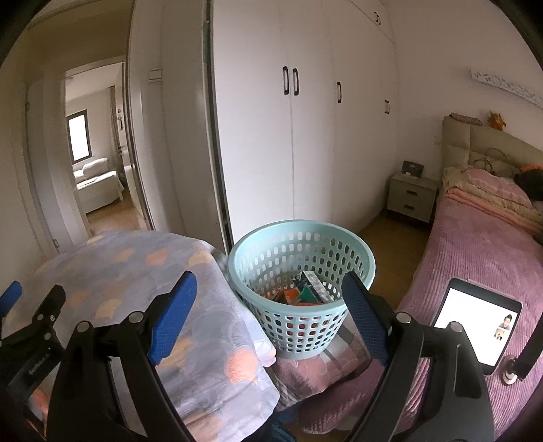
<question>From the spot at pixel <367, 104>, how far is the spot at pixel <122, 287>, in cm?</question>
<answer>Around 157.1cm, point to point.</answer>
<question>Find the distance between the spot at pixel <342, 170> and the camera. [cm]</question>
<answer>Roughly 117.0cm from the viewpoint.</answer>
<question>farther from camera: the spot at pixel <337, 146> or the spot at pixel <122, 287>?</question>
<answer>I think the spot at pixel <337, 146>.</answer>
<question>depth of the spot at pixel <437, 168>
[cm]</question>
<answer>The depth is 157.2cm.</answer>
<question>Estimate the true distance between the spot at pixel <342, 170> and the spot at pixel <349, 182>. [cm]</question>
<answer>Roughly 13.4cm in a straight line.</answer>
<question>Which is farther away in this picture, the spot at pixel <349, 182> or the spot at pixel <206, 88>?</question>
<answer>It would be the spot at pixel <349, 182>.</answer>
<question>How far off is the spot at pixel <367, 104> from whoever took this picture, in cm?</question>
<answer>It's roughly 116.8cm from the lens.</answer>
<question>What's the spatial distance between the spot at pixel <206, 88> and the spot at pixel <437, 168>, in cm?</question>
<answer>About 215.5cm apart.</answer>
